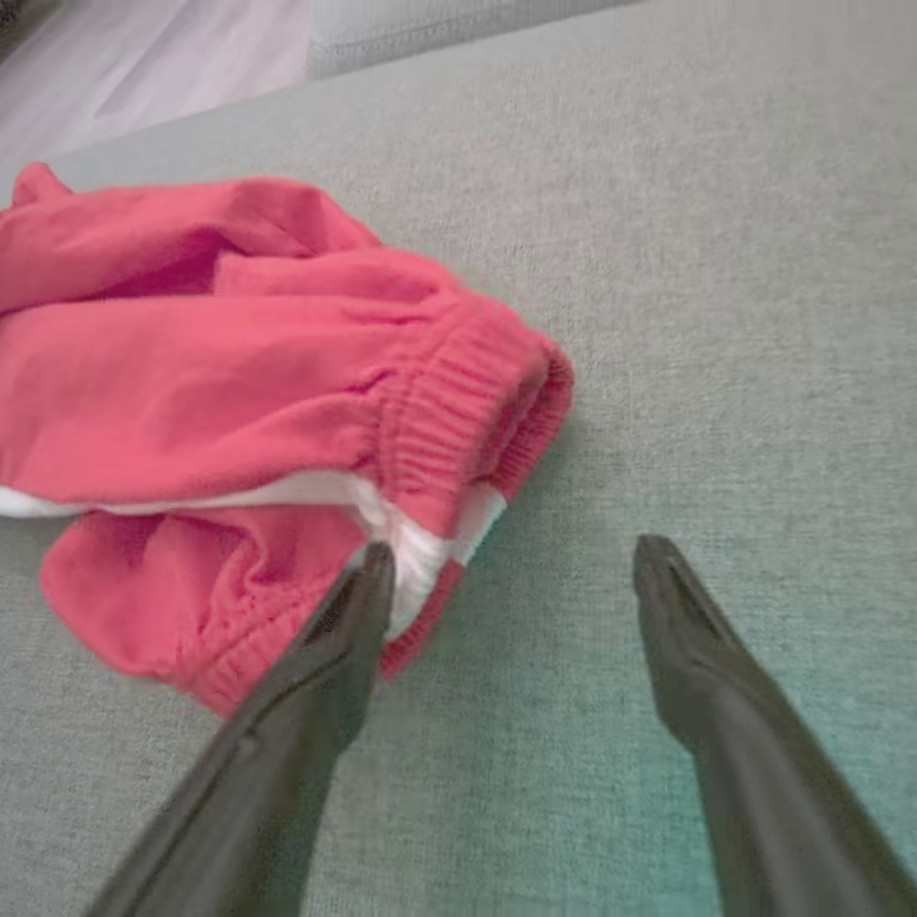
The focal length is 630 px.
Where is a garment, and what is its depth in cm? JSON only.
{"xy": [198, 381], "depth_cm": 14.4}
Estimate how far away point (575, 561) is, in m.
0.158
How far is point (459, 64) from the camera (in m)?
0.308
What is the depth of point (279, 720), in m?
0.076
